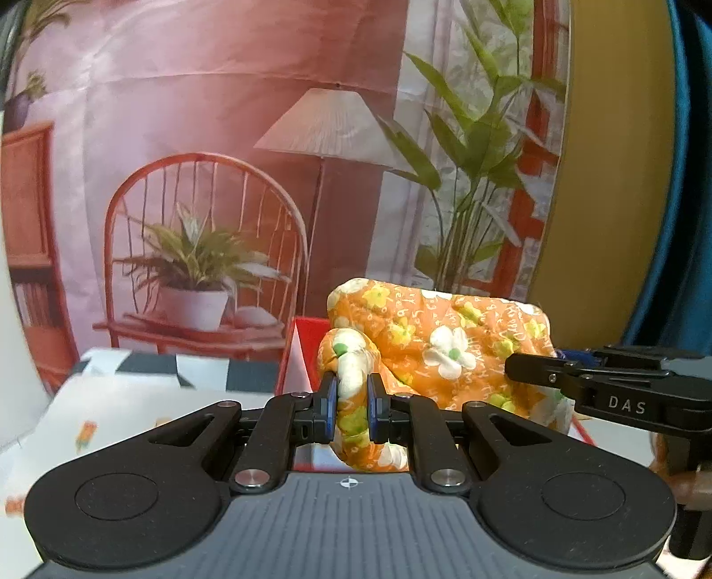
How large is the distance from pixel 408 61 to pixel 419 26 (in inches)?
3.28

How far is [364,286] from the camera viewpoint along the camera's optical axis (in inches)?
8.49

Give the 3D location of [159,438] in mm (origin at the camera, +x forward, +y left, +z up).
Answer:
(70, 49, -35)

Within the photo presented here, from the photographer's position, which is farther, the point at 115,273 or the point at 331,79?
the point at 115,273

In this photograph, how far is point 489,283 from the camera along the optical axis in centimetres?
68.2

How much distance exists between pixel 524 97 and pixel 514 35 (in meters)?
0.14

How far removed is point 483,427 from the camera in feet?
0.26

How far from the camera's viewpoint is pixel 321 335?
0.41 metres

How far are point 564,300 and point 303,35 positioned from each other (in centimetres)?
77.2

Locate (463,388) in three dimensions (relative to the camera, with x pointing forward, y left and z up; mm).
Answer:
(197, -70, -55)

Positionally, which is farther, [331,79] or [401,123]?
[401,123]

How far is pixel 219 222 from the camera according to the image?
544 millimetres

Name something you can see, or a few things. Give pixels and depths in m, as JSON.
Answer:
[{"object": "table", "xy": [133, 414], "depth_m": 0.358}]

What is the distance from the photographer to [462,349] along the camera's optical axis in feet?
0.67

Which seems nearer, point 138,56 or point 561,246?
point 138,56

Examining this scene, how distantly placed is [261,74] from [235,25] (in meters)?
0.12

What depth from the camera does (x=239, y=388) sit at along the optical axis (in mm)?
459

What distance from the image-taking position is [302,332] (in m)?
0.41
